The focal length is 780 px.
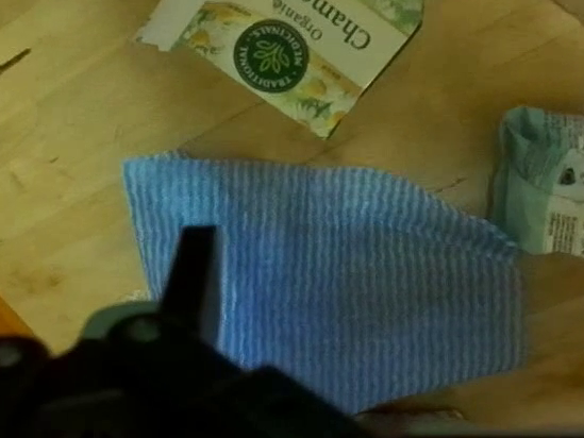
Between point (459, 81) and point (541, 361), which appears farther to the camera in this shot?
point (541, 361)

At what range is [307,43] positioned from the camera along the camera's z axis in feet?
1.033

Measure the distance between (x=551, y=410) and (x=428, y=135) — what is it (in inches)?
9.08

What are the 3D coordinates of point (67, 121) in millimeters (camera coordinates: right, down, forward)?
(-141, -62, 486)

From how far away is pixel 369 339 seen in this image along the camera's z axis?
0.502 metres

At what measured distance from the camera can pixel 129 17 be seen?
1.443 feet

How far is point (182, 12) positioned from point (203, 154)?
188 millimetres

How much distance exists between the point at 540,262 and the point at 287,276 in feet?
0.513

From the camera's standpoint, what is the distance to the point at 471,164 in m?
0.457

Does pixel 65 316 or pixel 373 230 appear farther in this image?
pixel 65 316

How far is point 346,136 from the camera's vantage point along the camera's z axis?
45.9 centimetres

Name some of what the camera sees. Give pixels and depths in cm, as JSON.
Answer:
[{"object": "tea box", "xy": [324, 17], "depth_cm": 30.9}, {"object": "counter", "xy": [48, 135], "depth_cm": 49.4}]

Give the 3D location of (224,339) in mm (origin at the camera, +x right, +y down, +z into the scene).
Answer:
(-41, 73, 480)

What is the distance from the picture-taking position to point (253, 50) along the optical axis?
320 mm

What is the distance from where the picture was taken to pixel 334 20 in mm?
309

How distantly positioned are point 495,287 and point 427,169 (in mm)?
83

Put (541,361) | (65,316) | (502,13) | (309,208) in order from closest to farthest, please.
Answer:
(502,13) < (309,208) < (541,361) < (65,316)

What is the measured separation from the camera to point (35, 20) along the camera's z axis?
45.0 centimetres
